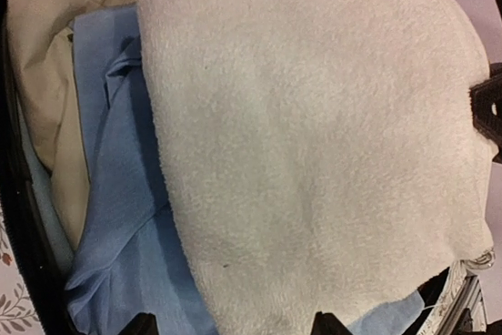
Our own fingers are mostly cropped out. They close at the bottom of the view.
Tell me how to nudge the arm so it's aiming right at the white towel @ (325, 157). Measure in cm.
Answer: right: 3.6 centimeters and up: 4.0 centimeters
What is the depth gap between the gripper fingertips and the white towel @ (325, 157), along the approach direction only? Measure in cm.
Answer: 4.9 centimeters
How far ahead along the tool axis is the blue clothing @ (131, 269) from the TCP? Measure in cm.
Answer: 4.7 centimeters
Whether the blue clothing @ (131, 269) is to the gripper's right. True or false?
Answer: false
